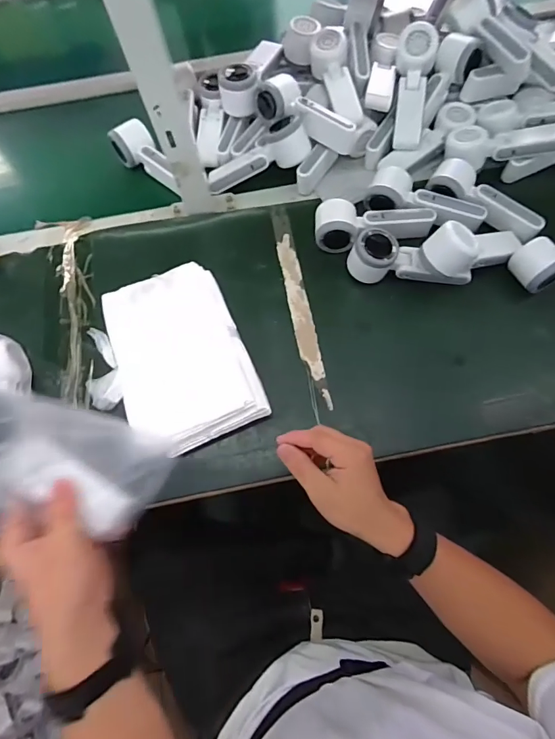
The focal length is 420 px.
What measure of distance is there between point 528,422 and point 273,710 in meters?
0.457

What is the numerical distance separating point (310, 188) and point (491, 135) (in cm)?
27.7

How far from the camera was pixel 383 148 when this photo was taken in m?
0.631

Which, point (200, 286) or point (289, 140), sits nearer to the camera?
point (200, 286)

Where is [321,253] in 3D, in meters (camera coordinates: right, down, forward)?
(0.064, -0.170, 0.607)

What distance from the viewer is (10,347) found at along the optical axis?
54.6 cm

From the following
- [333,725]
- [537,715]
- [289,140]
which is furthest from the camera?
[289,140]

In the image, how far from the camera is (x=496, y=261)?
55.2 cm

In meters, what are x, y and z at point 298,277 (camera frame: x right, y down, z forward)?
(0.031, -0.132, 0.597)

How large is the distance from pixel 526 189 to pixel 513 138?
75 millimetres

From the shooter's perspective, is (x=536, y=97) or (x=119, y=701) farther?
(x=536, y=97)

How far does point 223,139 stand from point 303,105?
137mm

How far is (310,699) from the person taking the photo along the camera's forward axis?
44.4cm

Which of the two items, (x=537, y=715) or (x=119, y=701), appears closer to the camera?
(x=537, y=715)

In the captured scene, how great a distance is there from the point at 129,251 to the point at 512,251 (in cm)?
54.8

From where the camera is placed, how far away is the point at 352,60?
0.624 meters

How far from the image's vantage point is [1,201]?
1.889m

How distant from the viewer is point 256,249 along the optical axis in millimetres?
623

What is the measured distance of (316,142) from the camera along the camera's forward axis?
62.7cm

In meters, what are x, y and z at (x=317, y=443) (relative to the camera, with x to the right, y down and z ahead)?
(0.038, 0.069, 0.395)

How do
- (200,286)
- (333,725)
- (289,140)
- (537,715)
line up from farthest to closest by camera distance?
(289,140) → (200,286) → (333,725) → (537,715)

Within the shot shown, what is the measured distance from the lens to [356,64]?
62.0 cm

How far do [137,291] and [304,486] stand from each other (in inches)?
13.45
